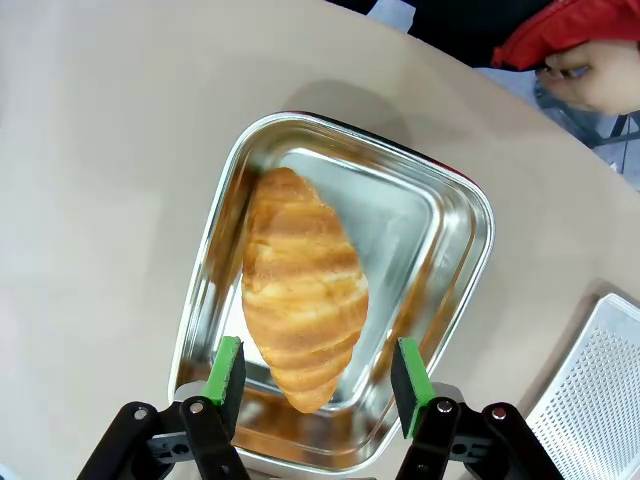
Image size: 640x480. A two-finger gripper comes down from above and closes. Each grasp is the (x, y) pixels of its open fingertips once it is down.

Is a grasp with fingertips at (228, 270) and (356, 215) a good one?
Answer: No

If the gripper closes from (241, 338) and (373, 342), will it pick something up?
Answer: Yes

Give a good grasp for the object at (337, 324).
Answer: [[237, 318], [383, 271]]

